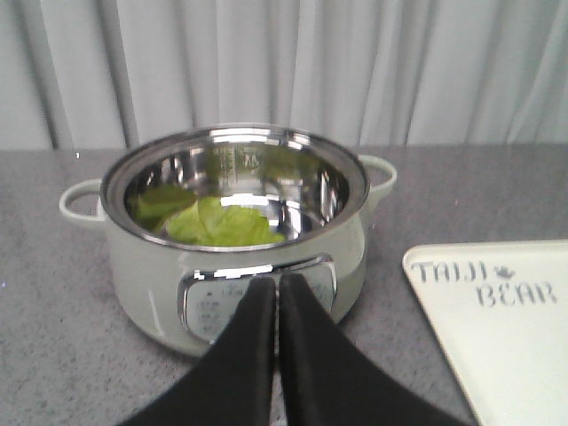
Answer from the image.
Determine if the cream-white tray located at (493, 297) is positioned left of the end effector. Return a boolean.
false

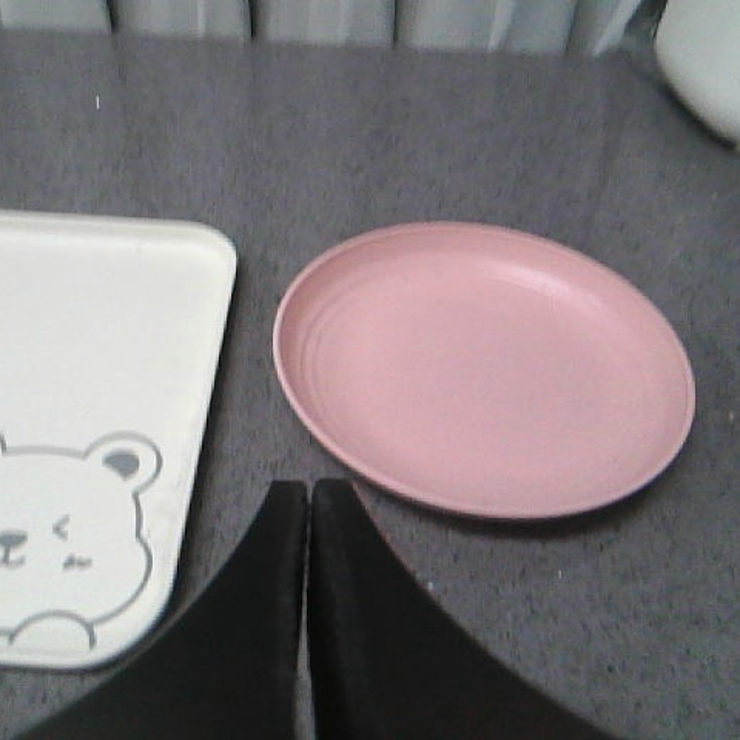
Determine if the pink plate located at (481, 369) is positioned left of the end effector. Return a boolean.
false

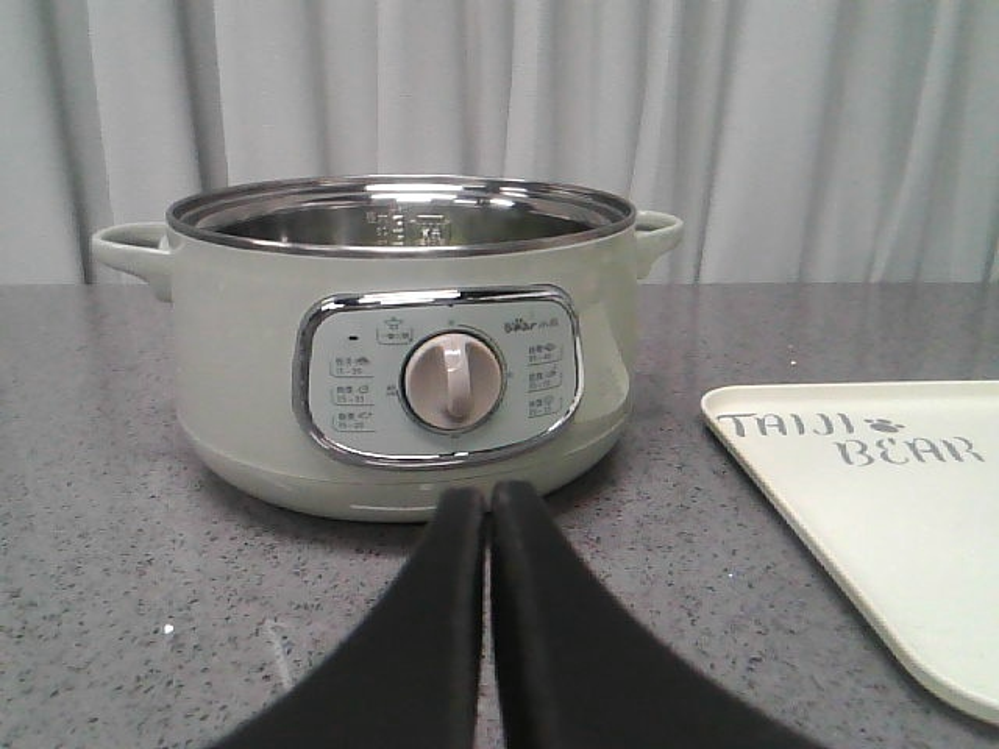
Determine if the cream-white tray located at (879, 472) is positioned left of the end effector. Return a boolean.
false

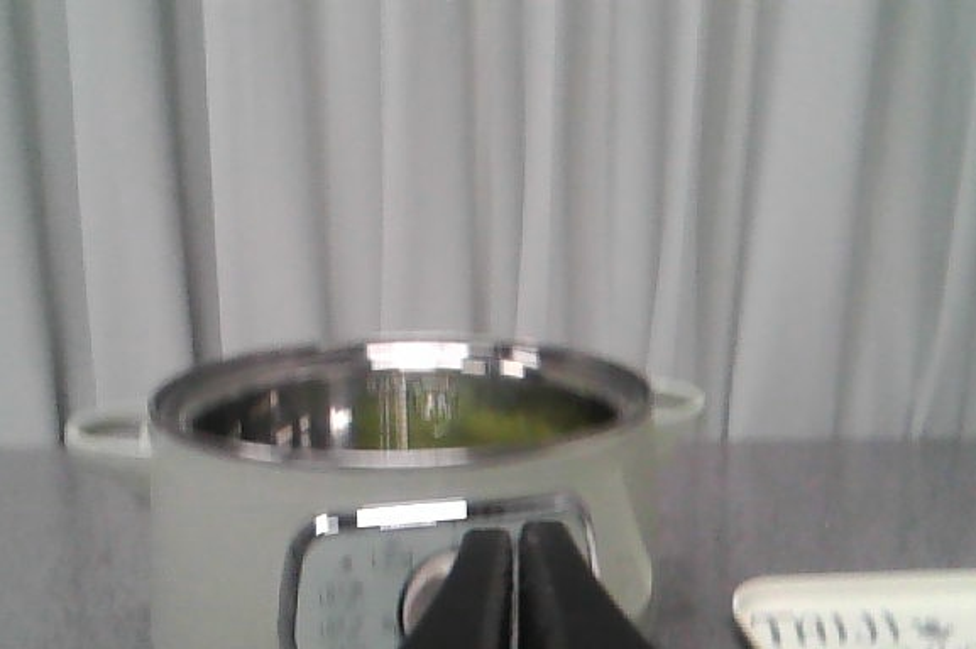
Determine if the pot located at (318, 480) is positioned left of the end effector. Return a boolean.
true

